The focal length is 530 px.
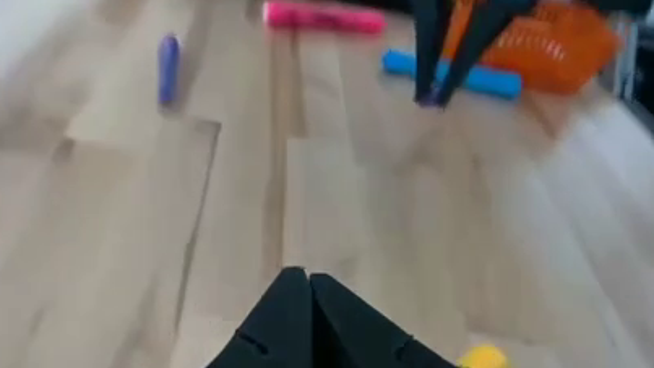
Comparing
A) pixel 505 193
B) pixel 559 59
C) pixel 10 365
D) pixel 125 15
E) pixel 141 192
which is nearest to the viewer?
pixel 10 365

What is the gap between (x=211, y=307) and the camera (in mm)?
219

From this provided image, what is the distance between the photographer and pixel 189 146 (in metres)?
0.303

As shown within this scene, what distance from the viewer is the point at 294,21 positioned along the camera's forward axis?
47.8 cm

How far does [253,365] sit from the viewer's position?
0.065 metres

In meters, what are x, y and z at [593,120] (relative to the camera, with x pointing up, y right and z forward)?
(0.052, 0.221, 0.468)

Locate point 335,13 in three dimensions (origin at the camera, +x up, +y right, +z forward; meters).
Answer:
(0.155, 0.006, 0.489)

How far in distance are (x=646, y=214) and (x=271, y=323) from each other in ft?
1.186

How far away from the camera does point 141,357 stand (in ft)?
0.629

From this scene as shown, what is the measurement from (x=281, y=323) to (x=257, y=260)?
0.563 ft

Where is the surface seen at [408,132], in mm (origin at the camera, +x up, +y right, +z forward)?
(36, 55, 379)

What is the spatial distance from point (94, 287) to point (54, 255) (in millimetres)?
26

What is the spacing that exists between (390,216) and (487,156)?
4.55 inches

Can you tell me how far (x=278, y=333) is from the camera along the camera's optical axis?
75mm

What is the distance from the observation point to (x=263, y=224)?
0.267 meters

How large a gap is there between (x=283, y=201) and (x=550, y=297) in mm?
146

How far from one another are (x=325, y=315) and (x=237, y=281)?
0.157 m

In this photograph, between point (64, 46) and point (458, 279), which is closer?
point (458, 279)

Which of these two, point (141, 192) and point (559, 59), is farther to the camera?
point (559, 59)

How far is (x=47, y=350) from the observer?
18.3 centimetres

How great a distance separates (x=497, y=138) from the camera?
404mm

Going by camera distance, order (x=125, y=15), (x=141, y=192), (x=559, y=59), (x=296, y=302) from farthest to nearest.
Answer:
(x=559, y=59) → (x=125, y=15) → (x=141, y=192) → (x=296, y=302)
